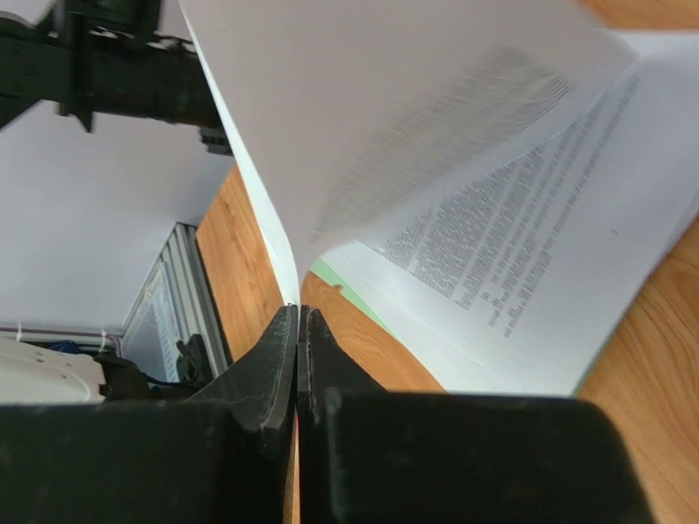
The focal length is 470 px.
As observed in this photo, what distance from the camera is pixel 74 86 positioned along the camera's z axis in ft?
1.02

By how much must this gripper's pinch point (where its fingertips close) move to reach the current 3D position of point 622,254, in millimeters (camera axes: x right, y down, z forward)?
(162, -21, 118)

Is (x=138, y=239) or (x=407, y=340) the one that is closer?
(x=407, y=340)

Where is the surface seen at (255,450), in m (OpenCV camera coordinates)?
(-0.009, 0.018, 0.045)

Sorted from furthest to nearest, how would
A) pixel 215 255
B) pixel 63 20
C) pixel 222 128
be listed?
pixel 215 255 → pixel 222 128 → pixel 63 20

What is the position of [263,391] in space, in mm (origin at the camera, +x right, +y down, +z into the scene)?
(-15, 22, 78)

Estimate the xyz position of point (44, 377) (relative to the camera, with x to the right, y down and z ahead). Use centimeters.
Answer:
(-28.6, 10.9, 41.0)

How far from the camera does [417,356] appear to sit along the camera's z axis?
0.35 metres

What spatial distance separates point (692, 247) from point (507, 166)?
115 mm

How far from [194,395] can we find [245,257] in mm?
177

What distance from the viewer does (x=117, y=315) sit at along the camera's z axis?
827 mm

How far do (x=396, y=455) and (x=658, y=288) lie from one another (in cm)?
26.9

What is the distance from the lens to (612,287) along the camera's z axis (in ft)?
0.88

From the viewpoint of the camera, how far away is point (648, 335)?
0.833ft

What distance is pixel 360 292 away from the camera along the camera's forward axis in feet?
1.33

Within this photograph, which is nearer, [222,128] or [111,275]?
[222,128]

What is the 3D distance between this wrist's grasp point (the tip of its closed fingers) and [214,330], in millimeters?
478

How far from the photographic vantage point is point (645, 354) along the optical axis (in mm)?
253

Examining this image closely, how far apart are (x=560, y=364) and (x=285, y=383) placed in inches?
9.42

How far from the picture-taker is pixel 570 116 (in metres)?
0.28

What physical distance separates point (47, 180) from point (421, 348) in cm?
54.7

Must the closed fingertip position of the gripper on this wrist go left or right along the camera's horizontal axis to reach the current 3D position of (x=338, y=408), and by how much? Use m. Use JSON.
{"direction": "right", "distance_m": 0.017}

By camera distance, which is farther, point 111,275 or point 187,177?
point 111,275

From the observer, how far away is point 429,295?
0.35 m

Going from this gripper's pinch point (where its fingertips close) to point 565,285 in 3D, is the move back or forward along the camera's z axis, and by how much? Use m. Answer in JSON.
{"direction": "forward", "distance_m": 0.137}

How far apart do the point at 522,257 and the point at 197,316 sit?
458 mm

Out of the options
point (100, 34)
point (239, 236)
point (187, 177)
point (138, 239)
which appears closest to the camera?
point (100, 34)
